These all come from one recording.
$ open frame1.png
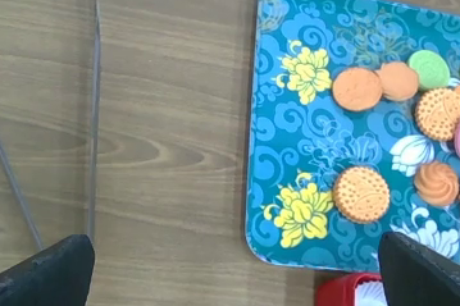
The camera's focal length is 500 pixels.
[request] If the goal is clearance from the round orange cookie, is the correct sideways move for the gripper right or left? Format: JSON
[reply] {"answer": "left"}
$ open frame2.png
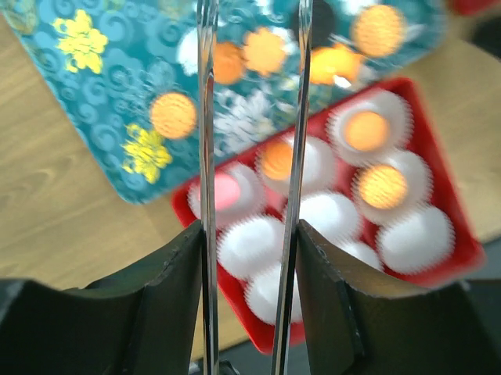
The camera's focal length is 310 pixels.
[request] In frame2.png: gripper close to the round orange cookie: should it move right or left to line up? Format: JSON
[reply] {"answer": "left"}
